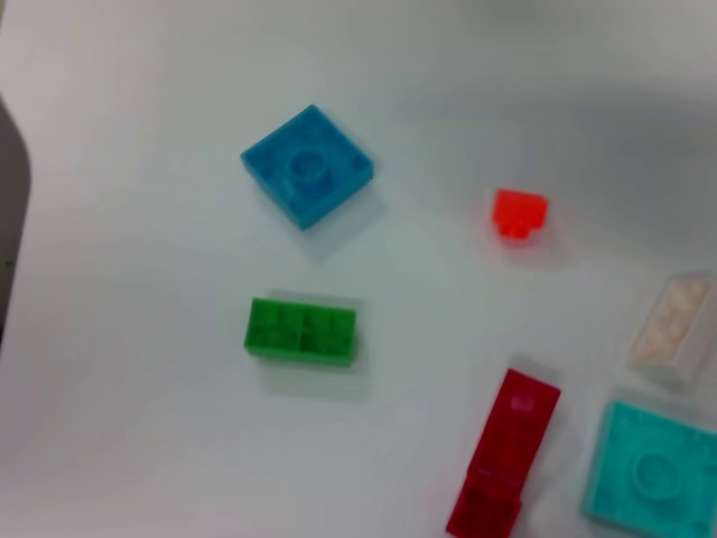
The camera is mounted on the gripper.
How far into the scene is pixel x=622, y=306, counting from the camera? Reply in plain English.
From the lens, pixel x=622, y=306 is about 21.0 cm away.
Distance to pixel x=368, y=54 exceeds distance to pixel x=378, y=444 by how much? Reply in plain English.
Subtracting the depth of pixel x=378, y=444 from that of pixel x=368, y=54 gives 5.6 cm.
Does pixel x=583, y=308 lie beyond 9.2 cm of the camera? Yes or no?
Yes.
